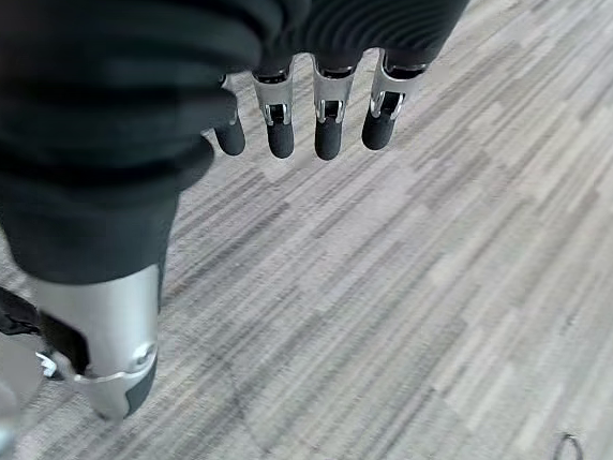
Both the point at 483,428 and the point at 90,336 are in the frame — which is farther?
the point at 483,428

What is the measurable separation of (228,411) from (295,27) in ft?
1.650

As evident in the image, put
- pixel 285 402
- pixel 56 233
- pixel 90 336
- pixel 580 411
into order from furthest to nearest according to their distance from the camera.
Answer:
pixel 580 411 > pixel 285 402 > pixel 90 336 > pixel 56 233

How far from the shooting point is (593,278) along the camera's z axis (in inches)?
29.01

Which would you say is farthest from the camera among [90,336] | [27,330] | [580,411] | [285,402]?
[580,411]

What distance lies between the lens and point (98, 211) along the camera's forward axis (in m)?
0.057

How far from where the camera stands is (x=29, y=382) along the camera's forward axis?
318 mm

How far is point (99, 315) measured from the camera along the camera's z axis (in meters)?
0.078

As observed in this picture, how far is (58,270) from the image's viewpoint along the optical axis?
0.220 ft

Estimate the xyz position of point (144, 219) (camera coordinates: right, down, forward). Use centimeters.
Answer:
(-3.0, -0.2, 6.3)

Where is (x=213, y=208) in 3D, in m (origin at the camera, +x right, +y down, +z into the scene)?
(-0.145, -0.033, 0.525)

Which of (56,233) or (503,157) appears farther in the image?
(503,157)

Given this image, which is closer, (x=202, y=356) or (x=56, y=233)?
(x=56, y=233)

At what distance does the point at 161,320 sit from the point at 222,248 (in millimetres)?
132

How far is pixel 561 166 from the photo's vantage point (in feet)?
2.597

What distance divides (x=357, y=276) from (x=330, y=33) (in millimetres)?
514

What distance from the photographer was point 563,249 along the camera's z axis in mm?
731

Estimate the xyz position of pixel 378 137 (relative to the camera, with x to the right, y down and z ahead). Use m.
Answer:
(0.035, -0.045, 0.168)

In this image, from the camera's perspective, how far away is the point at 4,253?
0.428 meters

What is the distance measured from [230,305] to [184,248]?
10.9cm

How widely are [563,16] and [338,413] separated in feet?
3.753

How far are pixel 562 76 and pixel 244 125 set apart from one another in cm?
82.1

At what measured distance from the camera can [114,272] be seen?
7.1 centimetres
